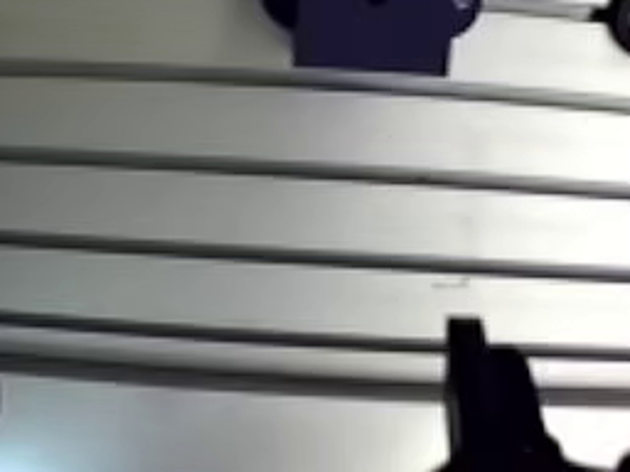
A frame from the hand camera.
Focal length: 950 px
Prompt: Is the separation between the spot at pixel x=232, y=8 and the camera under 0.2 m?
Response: No

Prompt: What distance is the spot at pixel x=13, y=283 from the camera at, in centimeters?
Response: 54.4 cm

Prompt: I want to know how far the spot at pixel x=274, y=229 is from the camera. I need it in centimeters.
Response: 53.5 cm

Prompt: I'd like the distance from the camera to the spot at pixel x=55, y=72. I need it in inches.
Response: 20.5 in

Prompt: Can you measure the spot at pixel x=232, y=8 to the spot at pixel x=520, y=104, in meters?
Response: 0.168 m

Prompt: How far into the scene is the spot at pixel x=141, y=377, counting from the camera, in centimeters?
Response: 55.2 cm

